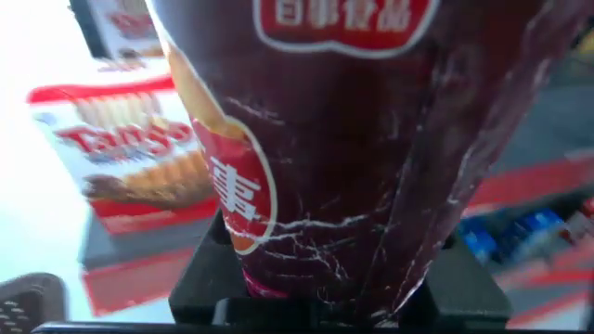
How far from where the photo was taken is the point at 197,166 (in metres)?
0.24

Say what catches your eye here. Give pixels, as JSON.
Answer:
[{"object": "can", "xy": [372, 139]}]

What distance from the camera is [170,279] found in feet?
0.86

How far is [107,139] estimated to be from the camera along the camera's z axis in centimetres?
20.0

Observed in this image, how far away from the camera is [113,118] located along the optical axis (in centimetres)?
19.2
